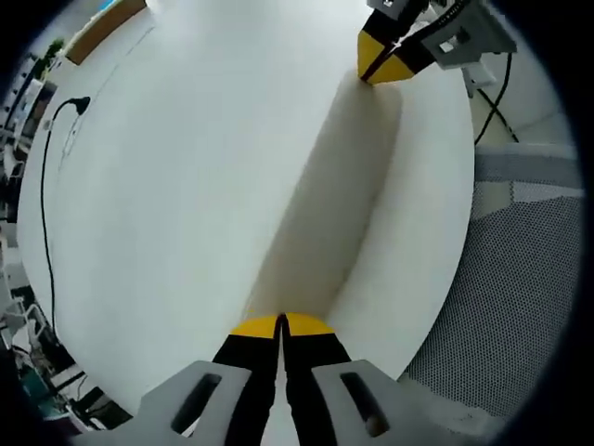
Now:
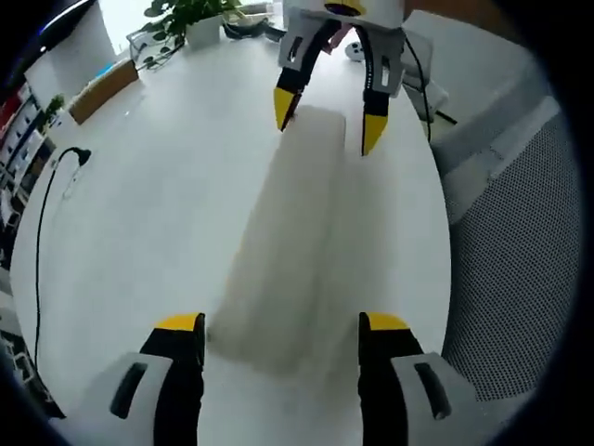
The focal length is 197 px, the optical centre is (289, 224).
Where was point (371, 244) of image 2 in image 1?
[394, 249]
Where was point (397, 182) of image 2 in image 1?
[435, 185]
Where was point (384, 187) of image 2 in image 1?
[422, 188]
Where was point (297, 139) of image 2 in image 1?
[343, 110]
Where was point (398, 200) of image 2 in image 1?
[431, 206]
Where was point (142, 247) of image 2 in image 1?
[160, 221]
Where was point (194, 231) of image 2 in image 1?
[219, 210]
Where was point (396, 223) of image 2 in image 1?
[422, 231]
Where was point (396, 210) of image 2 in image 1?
[426, 217]
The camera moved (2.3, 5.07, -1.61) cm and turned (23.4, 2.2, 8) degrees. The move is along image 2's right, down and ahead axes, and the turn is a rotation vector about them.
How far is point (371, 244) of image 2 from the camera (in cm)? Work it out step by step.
Same point in image 1: (394, 249)
Lens distortion: too large to triangulate
Depth ≈ 15.2 cm
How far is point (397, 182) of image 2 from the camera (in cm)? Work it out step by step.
Same point in image 1: (435, 185)
Lens distortion: too large to triangulate
Depth ≈ 17.9 cm
